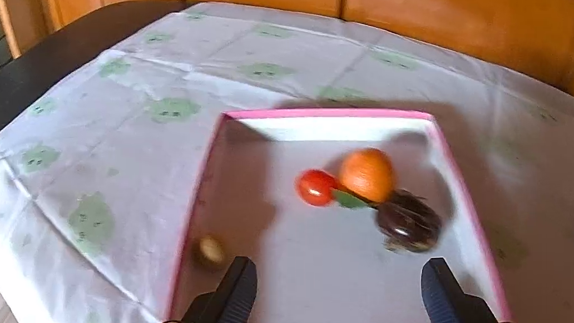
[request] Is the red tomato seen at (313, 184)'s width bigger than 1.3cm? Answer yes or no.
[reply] Yes
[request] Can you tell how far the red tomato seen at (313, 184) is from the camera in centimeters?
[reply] 23.8cm
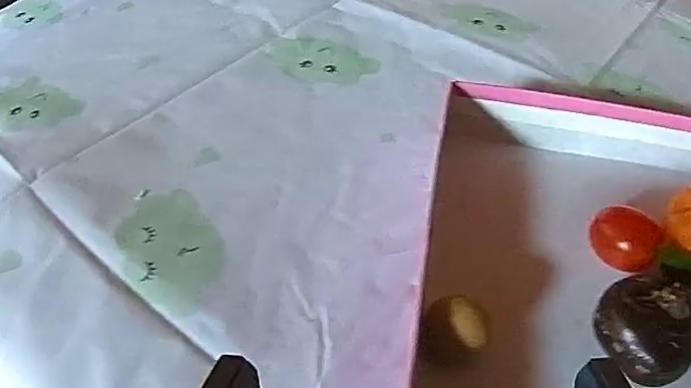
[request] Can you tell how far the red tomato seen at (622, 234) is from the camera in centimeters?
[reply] 24.0cm
